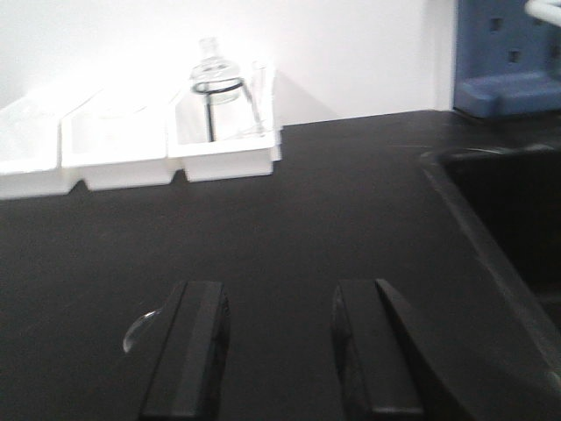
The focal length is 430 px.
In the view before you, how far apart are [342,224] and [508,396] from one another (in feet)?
1.470

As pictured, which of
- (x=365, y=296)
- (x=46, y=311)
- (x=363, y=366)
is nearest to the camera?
(x=363, y=366)

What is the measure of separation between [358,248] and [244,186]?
219 mm

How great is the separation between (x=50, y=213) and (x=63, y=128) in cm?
12.6

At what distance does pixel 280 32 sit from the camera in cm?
75.2

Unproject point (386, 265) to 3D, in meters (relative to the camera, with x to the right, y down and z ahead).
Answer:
(0.108, 0.070, 0.441)

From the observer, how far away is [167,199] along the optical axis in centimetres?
62.0

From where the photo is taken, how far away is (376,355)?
8.6cm

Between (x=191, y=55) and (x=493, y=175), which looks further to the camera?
(x=191, y=55)

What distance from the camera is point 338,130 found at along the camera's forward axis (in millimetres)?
773

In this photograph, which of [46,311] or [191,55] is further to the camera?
[191,55]

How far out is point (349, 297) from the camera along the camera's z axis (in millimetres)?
105

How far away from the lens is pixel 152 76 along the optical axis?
794 mm

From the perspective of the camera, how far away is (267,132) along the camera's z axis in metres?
0.610

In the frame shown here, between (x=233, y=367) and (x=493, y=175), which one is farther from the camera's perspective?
(x=493, y=175)

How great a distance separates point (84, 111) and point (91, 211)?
0.554ft

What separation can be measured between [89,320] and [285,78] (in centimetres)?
53.3

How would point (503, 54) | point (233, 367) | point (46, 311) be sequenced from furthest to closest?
point (503, 54) → point (46, 311) → point (233, 367)

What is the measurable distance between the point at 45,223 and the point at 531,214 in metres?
0.701

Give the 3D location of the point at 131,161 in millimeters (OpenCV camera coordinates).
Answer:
(-213, -50, 626)

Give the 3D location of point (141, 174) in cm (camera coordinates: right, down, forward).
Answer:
(-20.7, -3.4, 65.4)

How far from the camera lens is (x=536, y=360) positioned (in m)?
0.327

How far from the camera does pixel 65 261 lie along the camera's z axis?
0.517 metres
